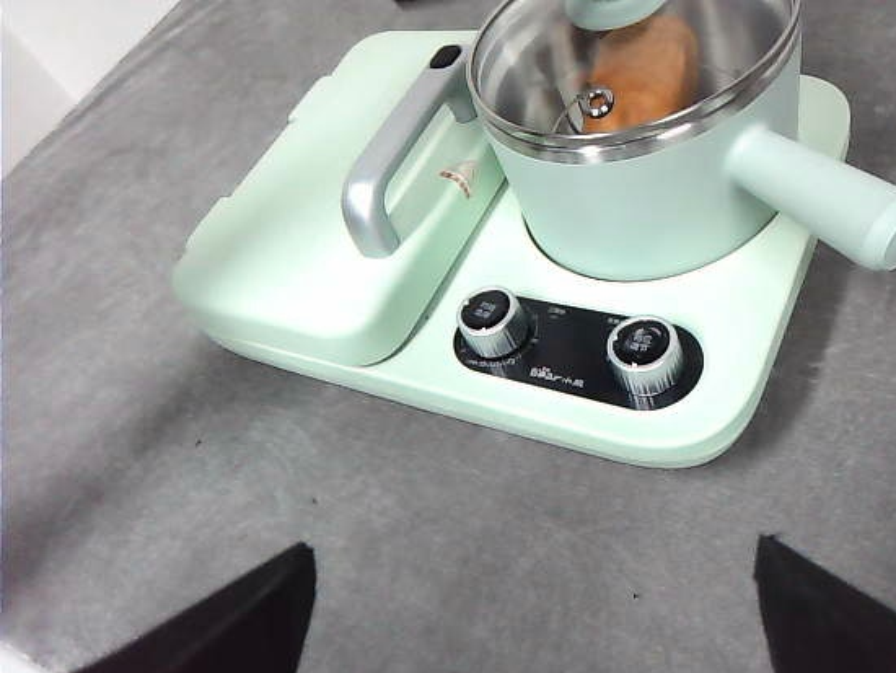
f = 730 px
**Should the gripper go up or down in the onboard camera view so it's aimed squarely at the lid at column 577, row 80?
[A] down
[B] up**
B

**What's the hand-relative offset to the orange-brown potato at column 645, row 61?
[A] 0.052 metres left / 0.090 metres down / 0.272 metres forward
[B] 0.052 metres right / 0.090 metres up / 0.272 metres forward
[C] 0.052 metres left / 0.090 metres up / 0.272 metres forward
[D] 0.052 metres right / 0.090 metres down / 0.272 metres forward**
B

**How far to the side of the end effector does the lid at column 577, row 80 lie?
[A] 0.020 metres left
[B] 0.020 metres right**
B

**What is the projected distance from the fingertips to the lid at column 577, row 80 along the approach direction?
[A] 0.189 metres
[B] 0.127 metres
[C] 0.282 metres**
C

